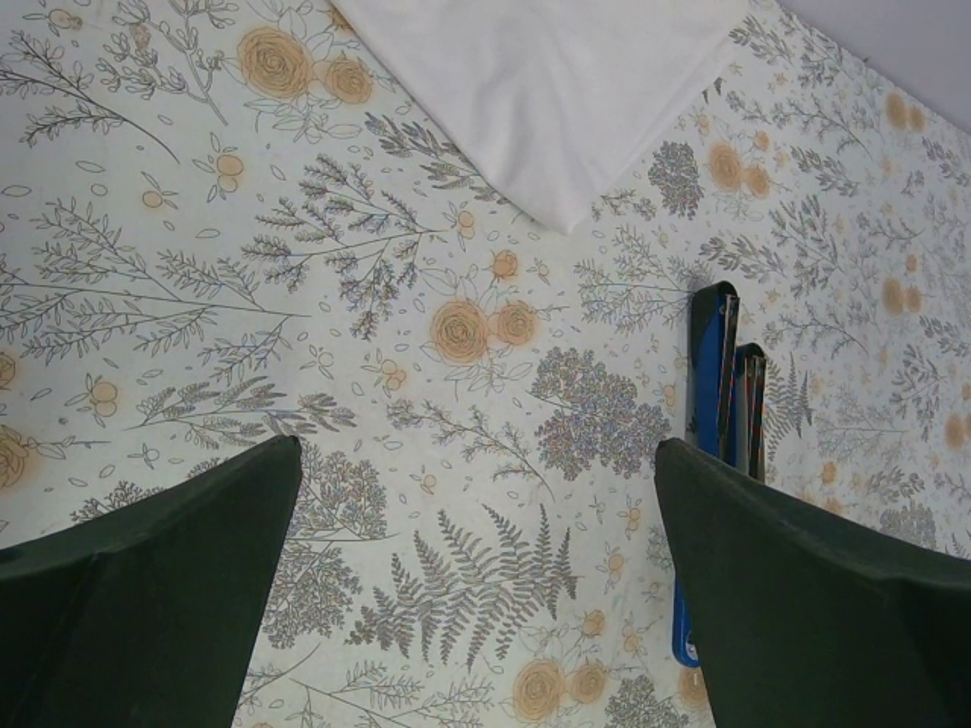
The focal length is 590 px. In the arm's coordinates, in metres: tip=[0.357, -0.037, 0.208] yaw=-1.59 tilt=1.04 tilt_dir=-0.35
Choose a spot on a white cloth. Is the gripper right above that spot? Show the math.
White cloth: pixel (554, 91)
Going straight down, the gripper lands at: (306, 432)
Error right in the image ≈ 0.149 m
Error up in the image ≈ 0.223 m
Image right, in the arm's axes = (cos(yaw), sin(yaw)) = (cos(-1.59), sin(-1.59)) = (-0.019, -1.000)
Image up, in the arm's axes = (-sin(yaw), cos(yaw)) = (1.000, -0.019)
Move = error right * image right + error up * image up = 0.149 * (-0.019, -1.000) + 0.223 * (1.000, -0.019) = (0.220, -0.153) m
Goal = tip + move = (0.357, -0.037) + (0.220, -0.153) = (0.577, -0.190) m
Length of the move = sqrt(0.220^2 + (-0.153)^2) = 0.268 m
Lined up (within 0.02 m)? 0.268 >= 0.02, so no
